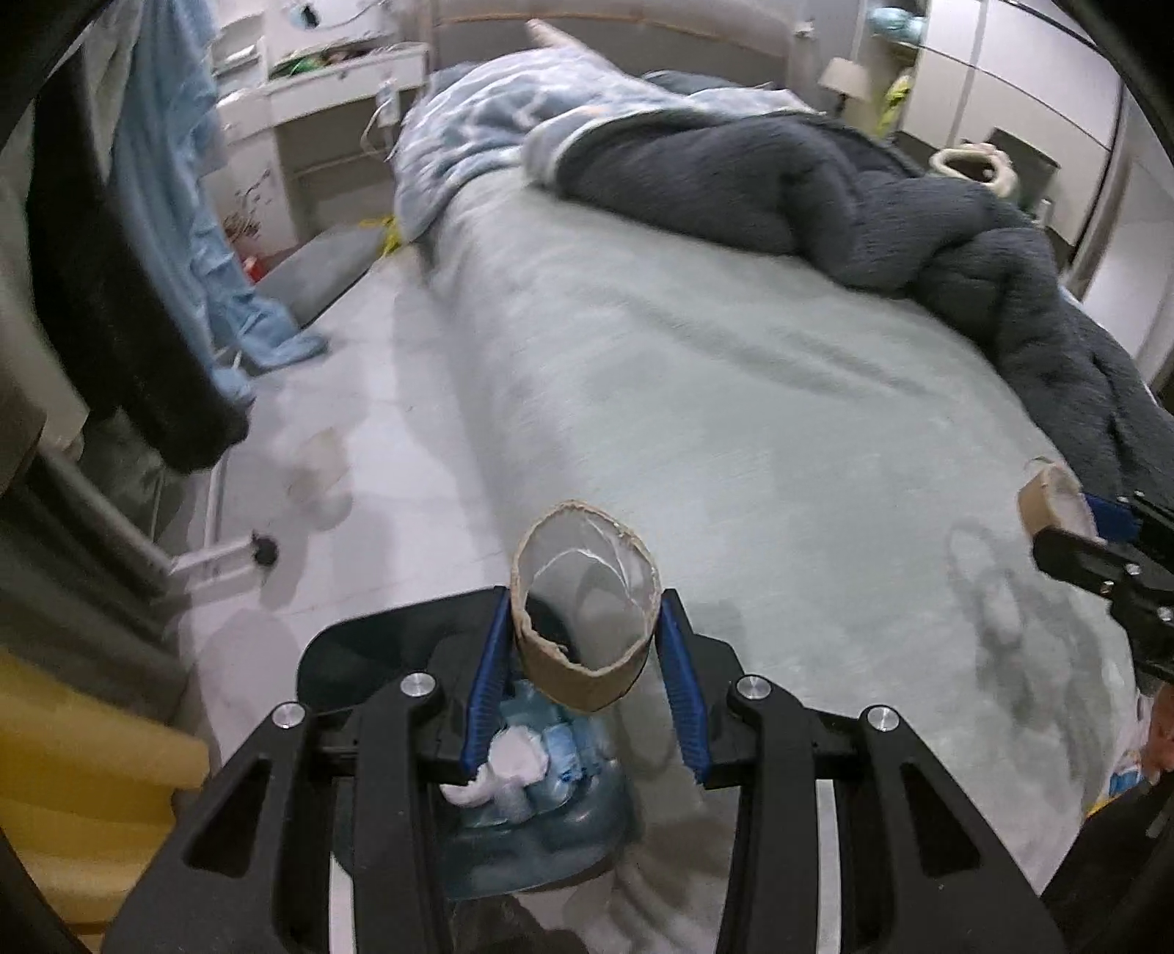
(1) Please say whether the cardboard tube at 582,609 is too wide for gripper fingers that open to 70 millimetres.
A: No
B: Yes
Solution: A
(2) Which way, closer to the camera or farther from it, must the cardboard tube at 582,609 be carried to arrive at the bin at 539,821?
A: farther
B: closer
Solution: A
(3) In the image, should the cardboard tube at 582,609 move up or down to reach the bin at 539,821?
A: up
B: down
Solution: B
